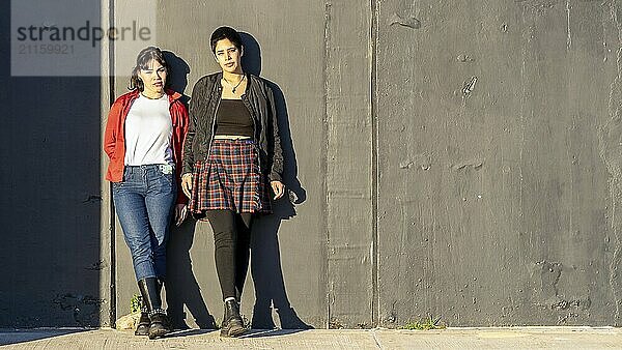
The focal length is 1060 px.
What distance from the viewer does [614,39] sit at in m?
6.89

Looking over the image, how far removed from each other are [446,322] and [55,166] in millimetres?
2693

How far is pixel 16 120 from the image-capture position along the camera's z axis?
6.66 metres

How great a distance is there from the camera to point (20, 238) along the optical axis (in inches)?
262

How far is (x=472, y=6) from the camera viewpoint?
6.80m

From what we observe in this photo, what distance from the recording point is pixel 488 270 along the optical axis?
22.5 feet

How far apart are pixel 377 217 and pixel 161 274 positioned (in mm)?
1425

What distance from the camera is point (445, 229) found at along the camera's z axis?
6.83 m

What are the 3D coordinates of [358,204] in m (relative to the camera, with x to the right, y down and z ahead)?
(0.30, 0.19, 6.81)

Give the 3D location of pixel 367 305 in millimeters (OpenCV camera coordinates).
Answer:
(365, 846, 6824)

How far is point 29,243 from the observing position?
263 inches

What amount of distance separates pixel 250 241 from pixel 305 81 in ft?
3.57

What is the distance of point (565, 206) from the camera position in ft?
22.6

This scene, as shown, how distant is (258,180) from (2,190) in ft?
5.31

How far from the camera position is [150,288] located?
641 centimetres

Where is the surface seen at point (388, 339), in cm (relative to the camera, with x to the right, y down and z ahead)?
(48, 102, 657)

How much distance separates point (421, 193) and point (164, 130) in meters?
1.69

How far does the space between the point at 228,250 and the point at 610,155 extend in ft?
8.41
